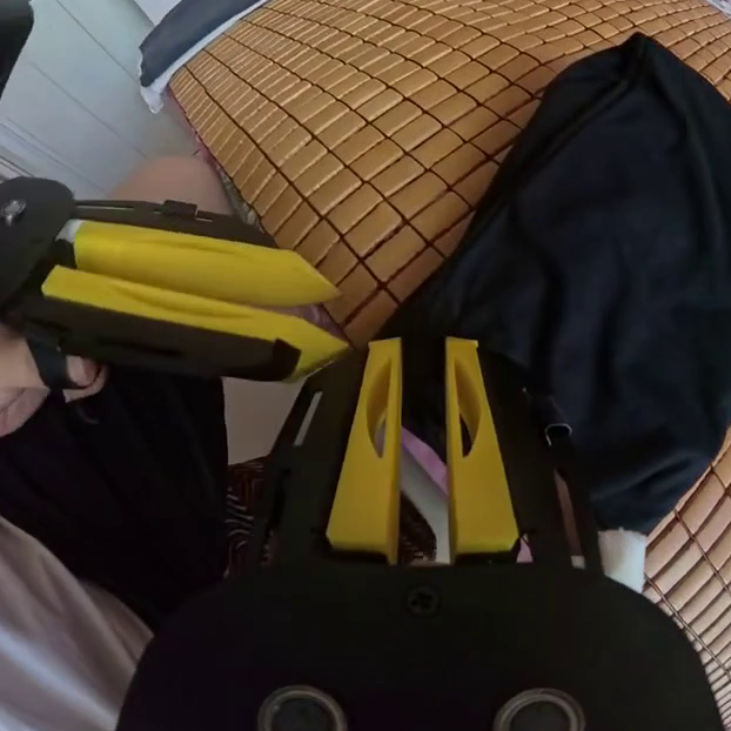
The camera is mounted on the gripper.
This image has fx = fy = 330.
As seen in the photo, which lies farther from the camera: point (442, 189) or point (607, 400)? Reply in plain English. Of point (442, 189) and point (607, 400), the one with the larger depth is point (442, 189).
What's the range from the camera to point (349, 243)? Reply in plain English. Along the camera's viewing axis, point (349, 243) is 183 mm out.
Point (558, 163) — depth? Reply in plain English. Point (558, 163) lies at roughly 129 mm from the camera.
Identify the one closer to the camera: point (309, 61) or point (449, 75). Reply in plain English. Between point (309, 61) and point (449, 75), the one more in the foreground is point (449, 75).
